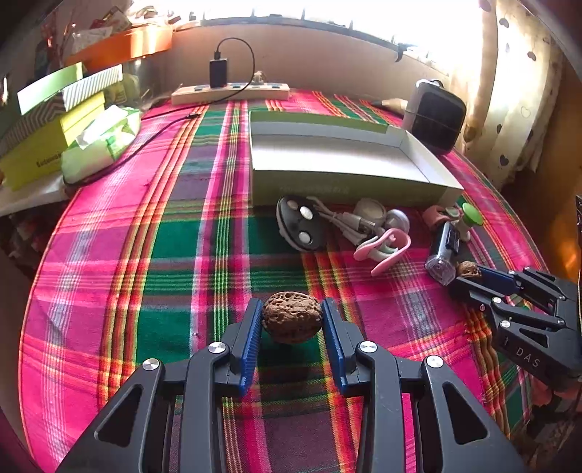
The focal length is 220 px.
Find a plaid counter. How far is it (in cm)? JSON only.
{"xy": [164, 255], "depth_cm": 14.6}
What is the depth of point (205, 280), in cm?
13.9
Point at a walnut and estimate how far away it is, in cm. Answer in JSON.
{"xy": [292, 317], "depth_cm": 9.9}
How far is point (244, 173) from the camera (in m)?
0.212
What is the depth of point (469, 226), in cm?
19.0
